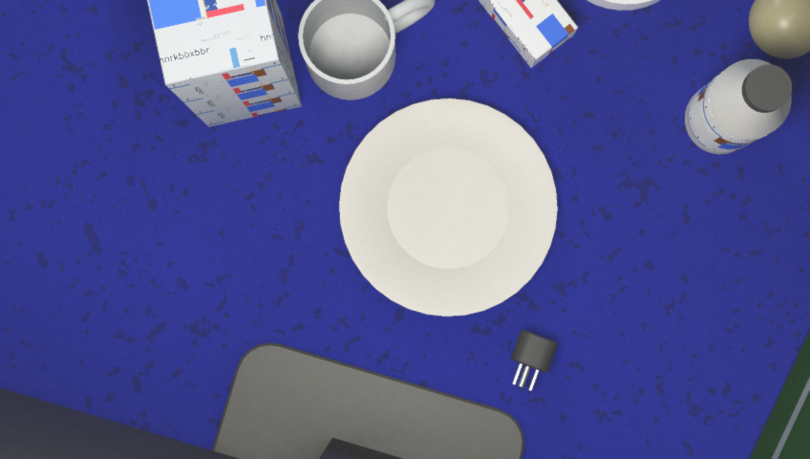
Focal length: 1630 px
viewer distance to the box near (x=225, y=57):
100 centimeters
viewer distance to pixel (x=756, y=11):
119 centimeters
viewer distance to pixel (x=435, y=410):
120 centimeters
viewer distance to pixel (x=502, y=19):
119 centimeters
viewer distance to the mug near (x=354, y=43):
122 centimeters
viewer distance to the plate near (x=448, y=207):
122 centimeters
